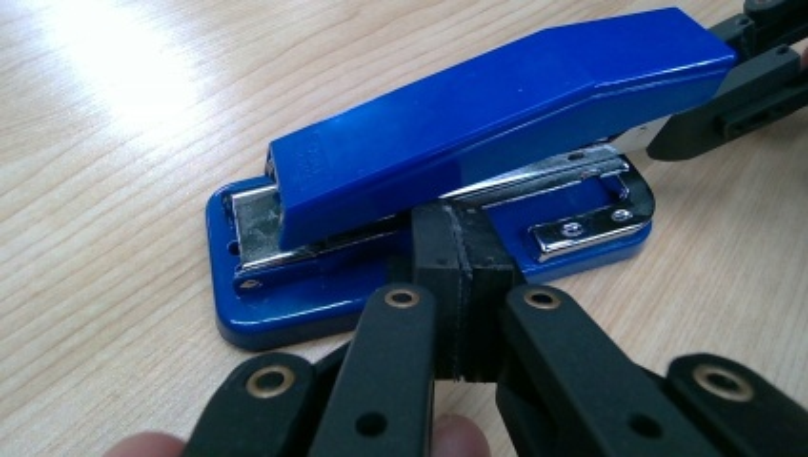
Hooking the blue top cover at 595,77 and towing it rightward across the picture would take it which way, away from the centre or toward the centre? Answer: away from the centre
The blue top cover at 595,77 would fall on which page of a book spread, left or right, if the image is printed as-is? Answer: right
